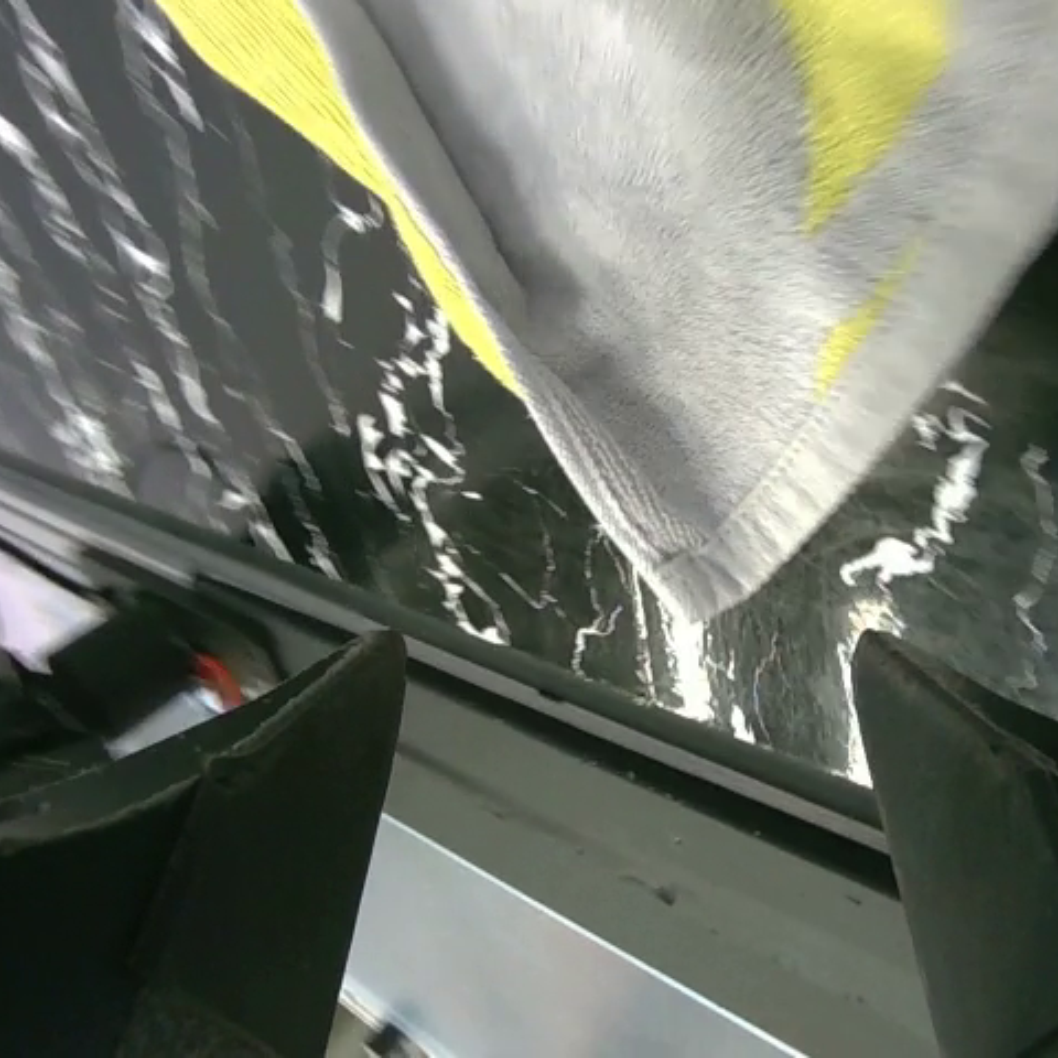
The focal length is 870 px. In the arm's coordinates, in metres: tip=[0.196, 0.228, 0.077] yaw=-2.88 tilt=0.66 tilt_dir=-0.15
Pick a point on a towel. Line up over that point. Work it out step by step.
Towel: pixel (719, 230)
Going straight down, the gripper lands at: (804, 479)
Gap right in the picture ≈ -0.023 m
Gap up in the picture ≈ 0.052 m
Picture right, in the arm's axes = (cos(yaw), sin(yaw)) = (cos(-2.88), sin(-2.88)) = (-0.966, -0.259)
Picture up, in the arm's axes = (-sin(yaw), cos(yaw)) = (0.259, -0.966)
Move = gap right × picture right + gap up × picture up = -0.023 × (-0.966, -0.259) + 0.052 × (0.259, -0.966) = (0.036, -0.044) m
New position = tip + move = (0.196, 0.228) + (0.036, -0.044) = (0.232, 0.184) m
Distance to move = √(0.036² + (-0.044)²) = 0.057 m
Already lined up (within 0.02 m)? 0.057 ≥ 0.02, so no
